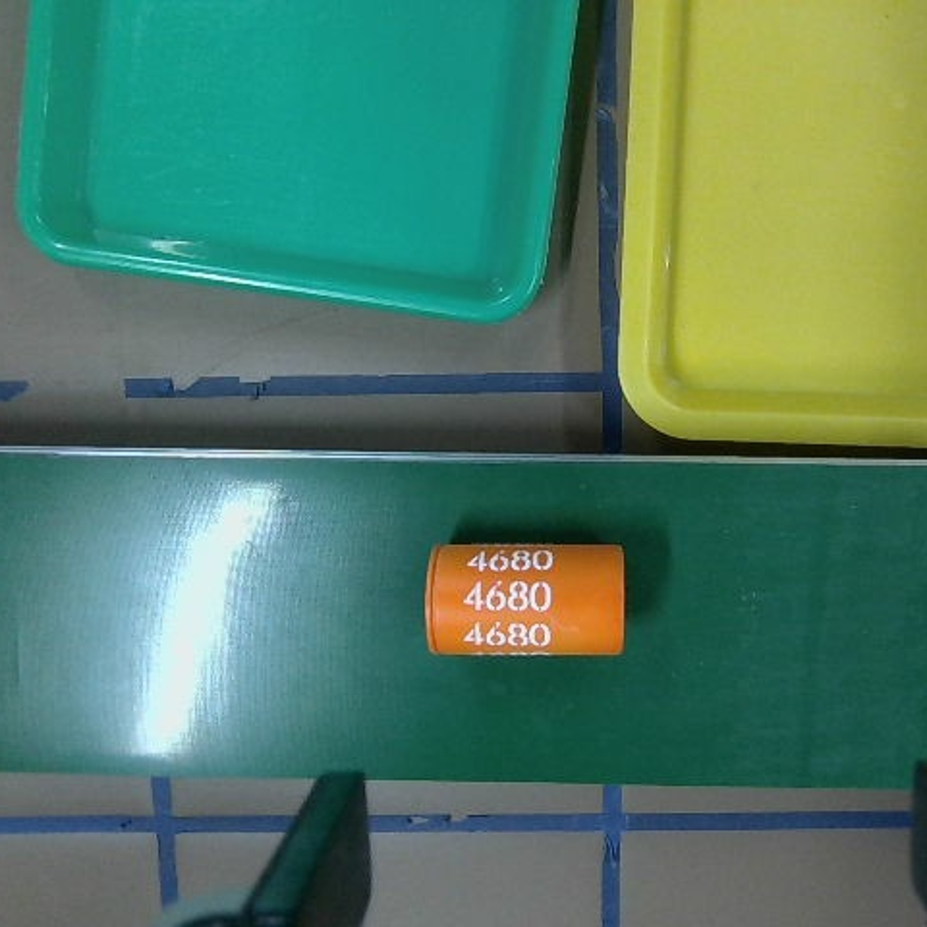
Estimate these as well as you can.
range to the orange cylinder ... 365 mm
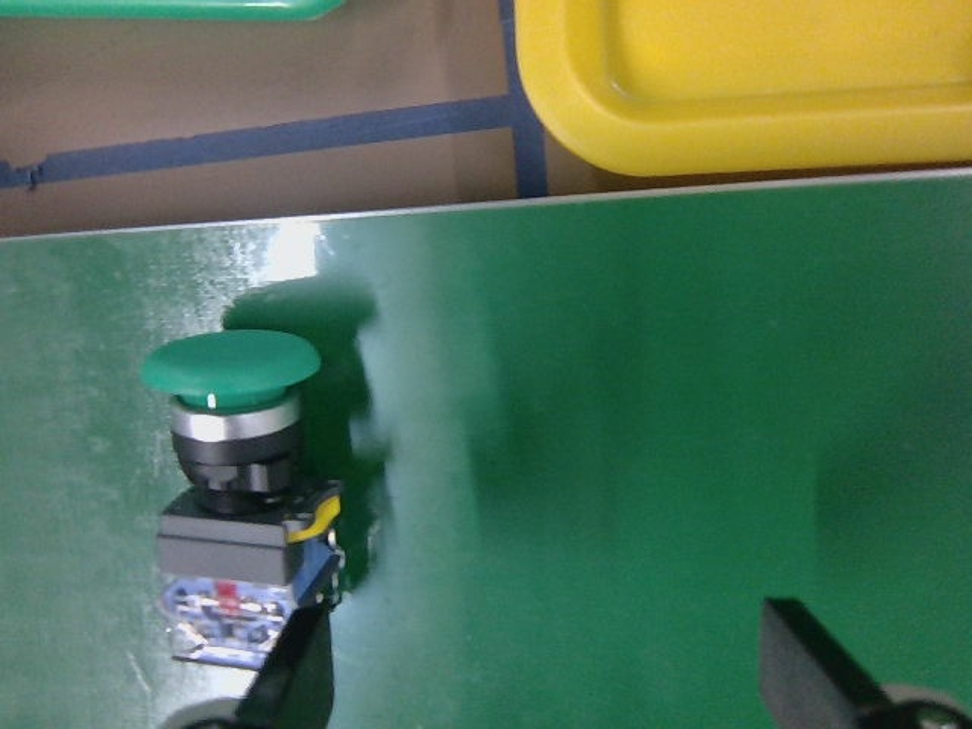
range to the green button ... 160 mm
